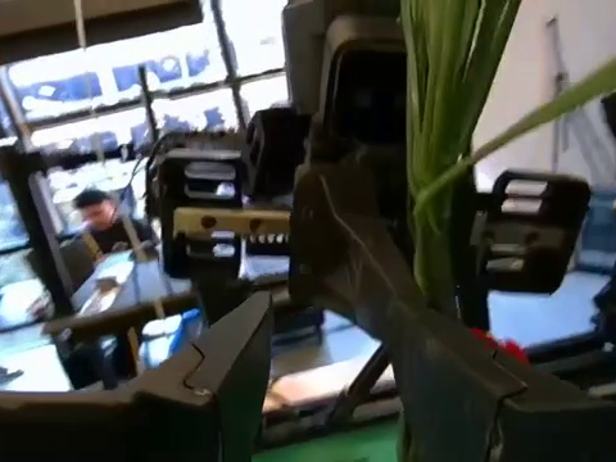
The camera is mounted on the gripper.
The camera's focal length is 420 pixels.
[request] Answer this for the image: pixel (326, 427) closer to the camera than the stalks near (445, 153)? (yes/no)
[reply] no
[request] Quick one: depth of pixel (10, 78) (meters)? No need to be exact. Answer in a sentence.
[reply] The depth is 2.9 meters.
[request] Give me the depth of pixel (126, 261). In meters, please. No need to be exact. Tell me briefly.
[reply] 1.3 meters from the camera.
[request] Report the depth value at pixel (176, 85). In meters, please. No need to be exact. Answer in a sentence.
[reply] The camera is 3.3 meters from pixel (176, 85).
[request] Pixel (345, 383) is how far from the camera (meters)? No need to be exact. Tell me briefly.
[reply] Approximately 0.7 meters.
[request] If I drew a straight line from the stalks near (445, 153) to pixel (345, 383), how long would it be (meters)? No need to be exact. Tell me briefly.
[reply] roughly 0.6 meters
